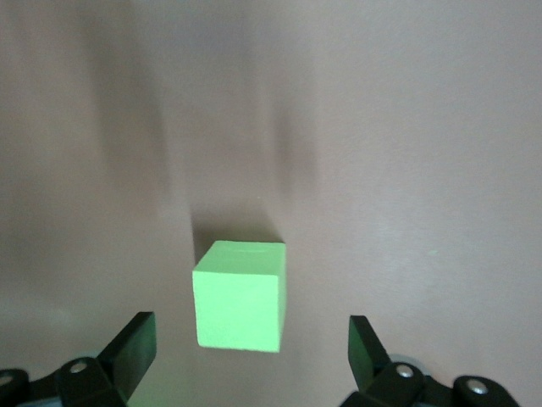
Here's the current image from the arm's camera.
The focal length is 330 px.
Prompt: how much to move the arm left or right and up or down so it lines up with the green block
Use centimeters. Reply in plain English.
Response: 1.2 centimeters left and 0.1 centimeters up in the gripper's own frame.

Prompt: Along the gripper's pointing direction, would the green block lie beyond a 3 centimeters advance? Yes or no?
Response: yes

